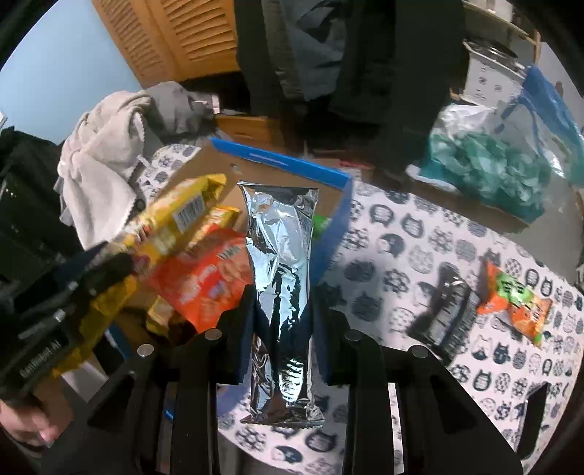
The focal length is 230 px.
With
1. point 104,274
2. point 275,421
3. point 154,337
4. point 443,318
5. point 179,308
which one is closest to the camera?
point 275,421

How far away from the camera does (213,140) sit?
310mm

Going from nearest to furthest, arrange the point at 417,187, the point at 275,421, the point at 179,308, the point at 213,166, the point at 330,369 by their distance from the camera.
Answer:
the point at 330,369
the point at 275,421
the point at 179,308
the point at 213,166
the point at 417,187

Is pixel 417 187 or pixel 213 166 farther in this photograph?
pixel 417 187

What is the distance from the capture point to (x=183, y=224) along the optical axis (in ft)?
0.559

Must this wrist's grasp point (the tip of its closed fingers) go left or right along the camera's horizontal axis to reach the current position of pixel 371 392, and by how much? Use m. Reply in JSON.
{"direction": "right", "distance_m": 0.025}

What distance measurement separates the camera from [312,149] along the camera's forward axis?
2.639 ft

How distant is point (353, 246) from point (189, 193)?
0.220 meters

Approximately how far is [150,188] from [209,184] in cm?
38.7

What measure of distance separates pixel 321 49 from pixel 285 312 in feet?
1.767

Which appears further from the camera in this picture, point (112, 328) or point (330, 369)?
point (112, 328)

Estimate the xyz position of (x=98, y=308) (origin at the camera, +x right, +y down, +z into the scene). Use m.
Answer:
(-0.124, 0.048, 0.107)

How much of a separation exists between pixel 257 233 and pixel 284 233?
1.4 centimetres

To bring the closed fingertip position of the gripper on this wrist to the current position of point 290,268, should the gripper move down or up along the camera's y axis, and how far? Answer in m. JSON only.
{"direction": "up", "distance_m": 0.021}

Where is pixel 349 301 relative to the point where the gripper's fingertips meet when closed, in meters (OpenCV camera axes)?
(0.081, 0.043, 0.131)

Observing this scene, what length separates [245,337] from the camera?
0.083 meters

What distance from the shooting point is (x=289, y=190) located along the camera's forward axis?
0.123 meters

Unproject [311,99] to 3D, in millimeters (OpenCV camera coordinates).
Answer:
(74, -346, 490)

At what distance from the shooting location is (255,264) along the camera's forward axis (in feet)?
0.365

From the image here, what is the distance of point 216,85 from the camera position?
78.5 cm

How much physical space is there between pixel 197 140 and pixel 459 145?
2.847 feet

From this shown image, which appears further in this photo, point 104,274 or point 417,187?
point 417,187

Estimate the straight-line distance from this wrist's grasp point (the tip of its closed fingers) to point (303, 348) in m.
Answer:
0.036

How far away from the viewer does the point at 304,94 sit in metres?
0.469

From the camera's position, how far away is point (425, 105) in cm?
27.9

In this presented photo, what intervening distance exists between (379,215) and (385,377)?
278mm

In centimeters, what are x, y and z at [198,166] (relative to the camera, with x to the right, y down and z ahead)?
(-12.9, -10.7, 31.8)
